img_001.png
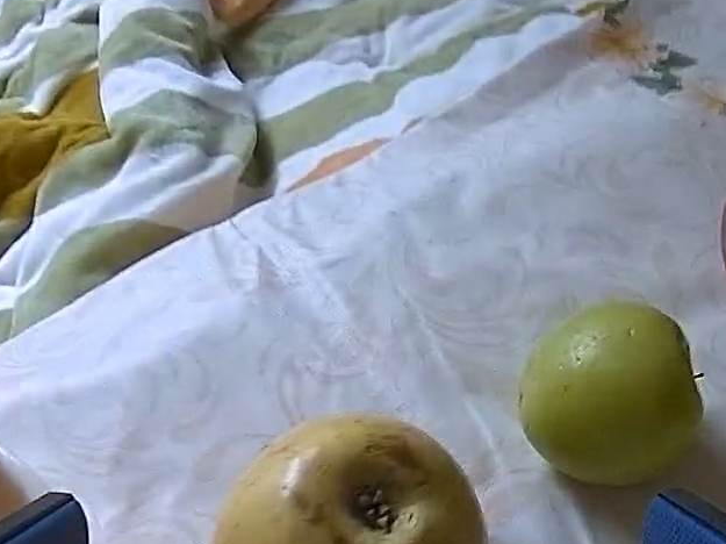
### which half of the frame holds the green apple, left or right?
right

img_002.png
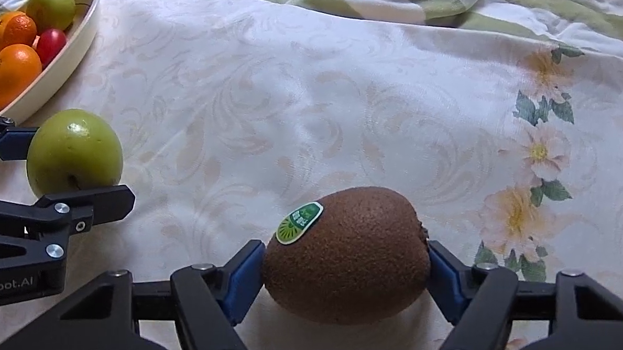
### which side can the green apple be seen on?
left

